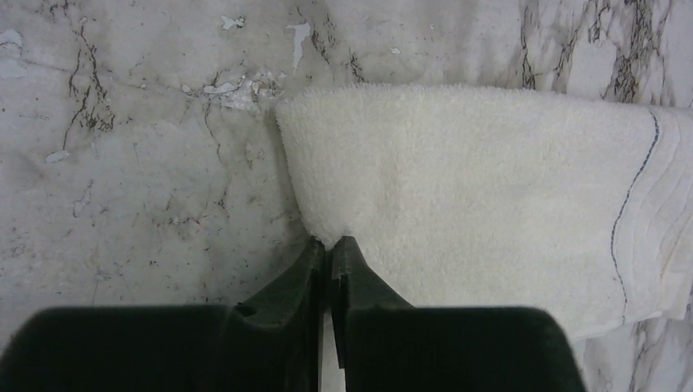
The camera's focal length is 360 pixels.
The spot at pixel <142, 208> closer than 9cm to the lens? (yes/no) No
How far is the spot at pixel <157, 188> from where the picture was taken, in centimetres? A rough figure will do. Its depth is about 12cm.
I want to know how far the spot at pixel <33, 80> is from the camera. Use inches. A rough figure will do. About 4in.
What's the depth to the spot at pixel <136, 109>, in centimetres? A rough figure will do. Estimated at 12cm.
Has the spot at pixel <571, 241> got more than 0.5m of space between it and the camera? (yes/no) No
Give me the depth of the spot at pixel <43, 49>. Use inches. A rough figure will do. I'd say 4in.
